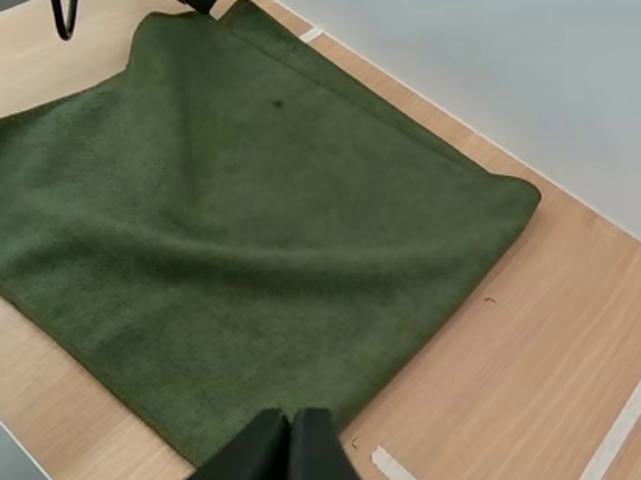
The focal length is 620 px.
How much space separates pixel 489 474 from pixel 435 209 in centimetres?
22.1

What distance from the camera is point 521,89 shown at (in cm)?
51.7

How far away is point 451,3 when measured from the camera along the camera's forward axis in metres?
0.519

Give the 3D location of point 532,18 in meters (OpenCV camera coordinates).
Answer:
(0.165, -0.172, 0.472)

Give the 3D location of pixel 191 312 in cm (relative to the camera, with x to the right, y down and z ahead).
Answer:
(-9.1, 5.2, 44.1)

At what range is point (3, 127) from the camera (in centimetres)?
52.4

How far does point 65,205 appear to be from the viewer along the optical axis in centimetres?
48.5

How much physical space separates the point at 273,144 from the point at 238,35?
0.154 metres

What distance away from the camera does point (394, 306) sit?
45.5 centimetres

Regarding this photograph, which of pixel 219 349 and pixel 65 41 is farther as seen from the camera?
pixel 65 41

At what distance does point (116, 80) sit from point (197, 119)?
0.301 feet

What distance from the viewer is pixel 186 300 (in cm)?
44.7

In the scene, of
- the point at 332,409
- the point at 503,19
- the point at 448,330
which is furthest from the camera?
the point at 503,19

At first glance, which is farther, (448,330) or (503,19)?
(503,19)

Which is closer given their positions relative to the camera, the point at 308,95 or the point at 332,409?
the point at 332,409

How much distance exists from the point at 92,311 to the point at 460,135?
35.4cm

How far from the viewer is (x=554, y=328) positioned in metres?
0.454

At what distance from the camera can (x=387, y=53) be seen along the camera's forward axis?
0.605 m

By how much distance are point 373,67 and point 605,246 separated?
0.285 meters

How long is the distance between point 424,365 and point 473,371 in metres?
0.036

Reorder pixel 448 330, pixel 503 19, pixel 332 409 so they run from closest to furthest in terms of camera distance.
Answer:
pixel 332 409
pixel 448 330
pixel 503 19

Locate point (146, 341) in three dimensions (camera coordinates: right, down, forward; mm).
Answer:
(-118, 70, 426)

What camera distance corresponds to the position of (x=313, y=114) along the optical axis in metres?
0.569
